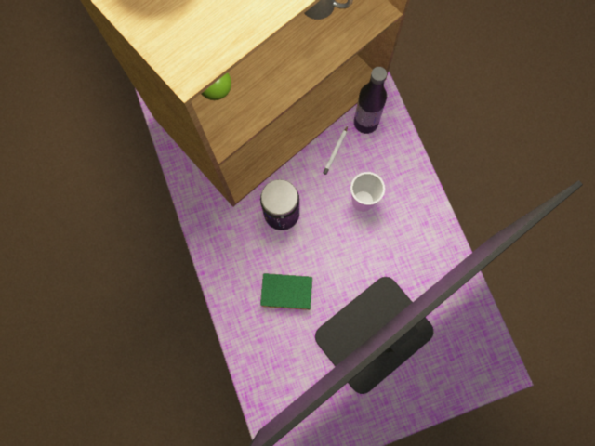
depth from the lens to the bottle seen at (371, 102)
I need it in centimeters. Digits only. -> 116
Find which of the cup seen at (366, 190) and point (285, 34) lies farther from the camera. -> cup seen at (366, 190)
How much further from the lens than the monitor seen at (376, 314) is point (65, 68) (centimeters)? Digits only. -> 109
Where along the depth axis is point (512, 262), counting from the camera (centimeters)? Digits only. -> 207
